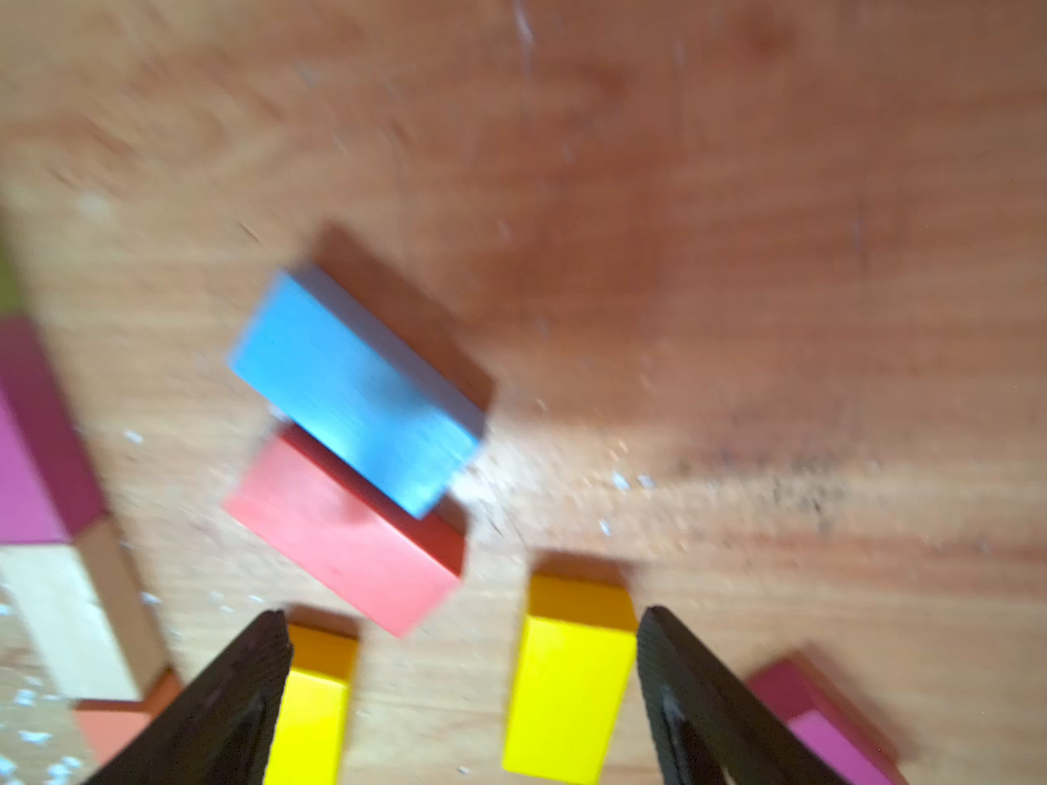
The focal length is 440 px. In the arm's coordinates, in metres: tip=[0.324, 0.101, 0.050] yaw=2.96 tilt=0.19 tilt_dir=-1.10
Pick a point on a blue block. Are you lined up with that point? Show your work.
Blue block: pixel (319, 355)
Going straight down, the gripper lands at: (482, 529)
Offset right in the picture: about -0.037 m
Offset up in the picture: about 0.052 m
Picture right, in the arm's axes = (cos(yaw), sin(yaw)) = (cos(2.96), sin(2.96)) = (-0.984, 0.181)
Picture up, in the arm's axes = (-sin(yaw), cos(yaw)) = (-0.181, -0.984)
Move = offset right * picture right + offset up * picture up = -0.037 * (-0.984, 0.181) + 0.052 * (-0.181, -0.984) = (0.027, -0.058) m
Target = tip + move = (0.324, 0.101) + (0.027, -0.058) = (0.351, 0.043) m
Distance to move = sqrt(0.027^2 + (-0.058)^2) = 0.064 m
Lined up (within 0.02 m)? 0.064 >= 0.02, so no
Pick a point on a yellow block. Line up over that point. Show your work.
Yellow block: pixel (576, 658)
Going straight down, the gripper lands at: (482, 529)
Offset right in the picture: about 0.027 m
Offset up in the picture: about -0.028 m
Picture right, in the arm's axes = (cos(yaw), sin(yaw)) = (cos(2.96), sin(2.96)) = (-0.984, 0.181)
Picture up, in the arm's axes = (-sin(yaw), cos(yaw)) = (-0.181, -0.984)
Move = offset right * picture right + offset up * picture up = 0.027 * (-0.984, 0.181) + (-0.028) * (-0.181, -0.984) = (-0.021, 0.032) m
Target = tip + move = (0.324, 0.101) + (-0.021, 0.032) = (0.303, 0.133) m
Distance to move = sqrt((-0.021)^2 + 0.032^2) = 0.038 m
Lined up to begin with (within 0.02 m)? 0.038 >= 0.02, so no
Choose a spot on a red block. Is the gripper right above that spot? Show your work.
Red block: pixel (389, 560)
Going straight down, the gripper lands at: (482, 529)
Offset right in the picture: about -0.024 m
Offset up in the picture: about 0.000 m
Picture right, in the arm's axes = (cos(yaw), sin(yaw)) = (cos(2.96), sin(2.96)) = (-0.984, 0.181)
Picture up, in the arm's axes = (-sin(yaw), cos(yaw)) = (-0.181, -0.984)
Move = offset right * picture right + offset up * picture up = -0.024 * (-0.984, 0.181) + 0.000 * (-0.181, -0.984) = (0.024, -0.004) m
Target = tip + move = (0.324, 0.101) + (0.024, -0.004) = (0.348, 0.097) m
Distance to move = sqrt(0.024^2 + (-0.004)^2) = 0.024 m
Lined up (within 0.02 m)? 0.024 >= 0.02, so no
